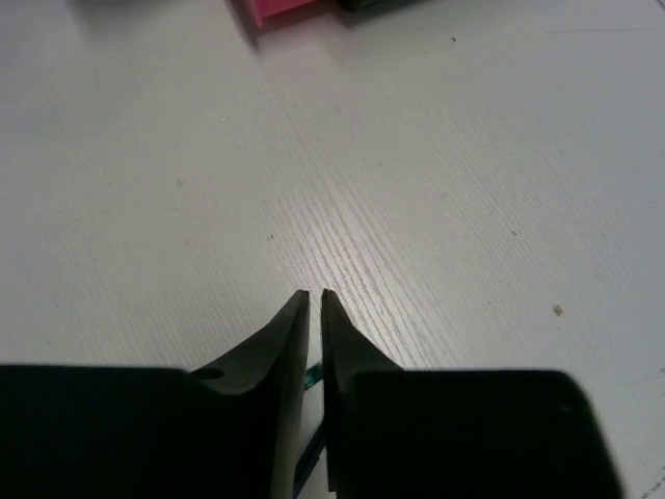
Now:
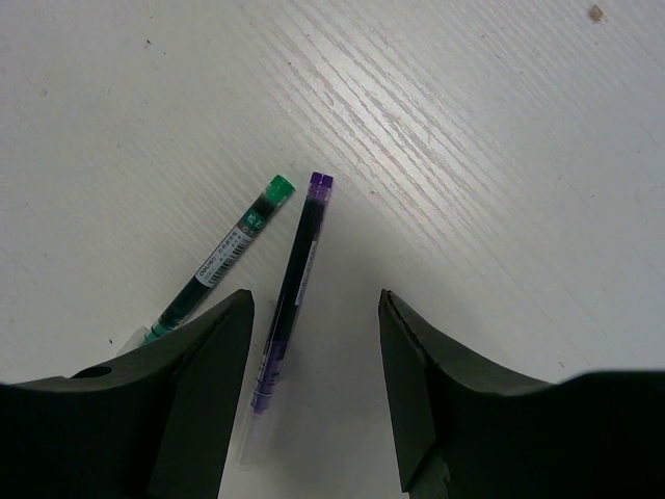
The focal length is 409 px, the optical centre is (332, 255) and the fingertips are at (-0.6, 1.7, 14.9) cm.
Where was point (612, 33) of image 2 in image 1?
[567, 325]
